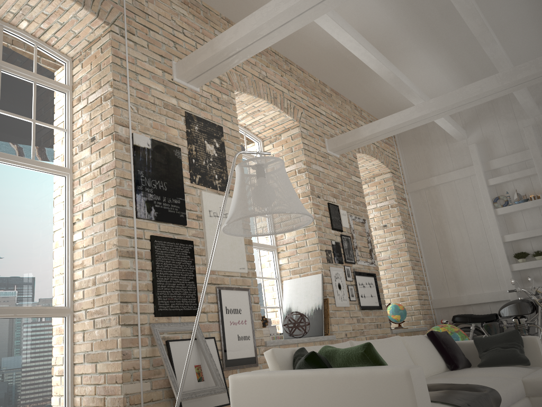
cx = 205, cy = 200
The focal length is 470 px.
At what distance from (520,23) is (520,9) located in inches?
14.9

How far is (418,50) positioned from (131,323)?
598 cm

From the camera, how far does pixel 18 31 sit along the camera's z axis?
4382 millimetres

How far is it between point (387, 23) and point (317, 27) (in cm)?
96

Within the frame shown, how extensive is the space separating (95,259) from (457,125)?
726cm

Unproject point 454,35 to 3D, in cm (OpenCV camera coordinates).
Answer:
(357, -237, 677)

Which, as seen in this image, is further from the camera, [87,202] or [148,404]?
[87,202]

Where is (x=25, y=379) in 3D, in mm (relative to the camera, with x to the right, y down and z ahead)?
(-1387, 1372, 3630)

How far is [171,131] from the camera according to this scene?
4584 mm

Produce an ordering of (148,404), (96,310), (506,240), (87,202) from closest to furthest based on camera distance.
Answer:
(148,404), (96,310), (87,202), (506,240)

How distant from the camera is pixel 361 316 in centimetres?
647

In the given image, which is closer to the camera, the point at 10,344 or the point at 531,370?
the point at 10,344

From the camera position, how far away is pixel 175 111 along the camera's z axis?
4717 mm

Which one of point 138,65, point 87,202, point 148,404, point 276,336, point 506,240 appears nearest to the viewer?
point 148,404

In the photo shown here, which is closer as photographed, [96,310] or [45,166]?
[96,310]

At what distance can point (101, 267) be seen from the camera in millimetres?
3846

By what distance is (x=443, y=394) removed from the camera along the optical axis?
2.73 m

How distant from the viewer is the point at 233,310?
179 inches

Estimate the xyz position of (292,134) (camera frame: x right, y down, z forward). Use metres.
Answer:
(1.24, -0.95, 6.70)

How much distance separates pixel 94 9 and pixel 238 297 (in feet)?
9.86

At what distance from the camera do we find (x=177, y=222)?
428 cm

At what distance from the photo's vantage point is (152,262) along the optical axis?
13.0 feet

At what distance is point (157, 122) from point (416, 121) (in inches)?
150
